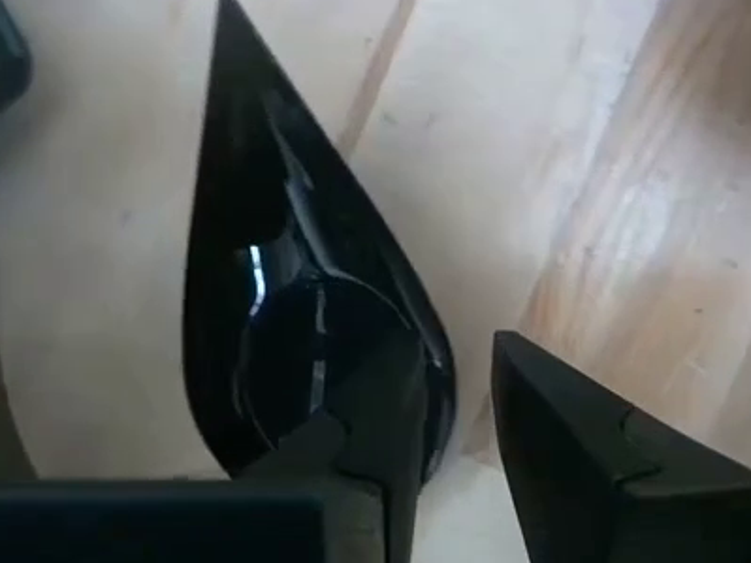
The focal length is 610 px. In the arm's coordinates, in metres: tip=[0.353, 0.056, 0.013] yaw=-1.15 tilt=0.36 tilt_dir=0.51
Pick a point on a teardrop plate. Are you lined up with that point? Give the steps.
Teardrop plate: at (298, 332)
Where the gripper would land: (454, 341)
Gap right in the image ≈ -0.028 m
Gap up in the image ≈ 0.004 m
Image right, in the arm's axes = (cos(yaw), sin(yaw)) = (cos(-1.15), sin(-1.15)) = (0.408, -0.913)
Image up, in the arm's axes = (-sin(yaw), cos(yaw)) = (0.913, 0.408)
Move = gap right × image right + gap up × image up = -0.028 × (0.408, -0.913) + 0.004 × (0.913, 0.408) = (-0.008, 0.027) m
Goal = tip + move = (0.353, 0.056) + (-0.008, 0.027) = (0.345, 0.083) m
Distance to move = √((-0.008)² + 0.027²) = 0.028 m
Lined up (within 0.02 m)? 0.028 ≥ 0.02, so no
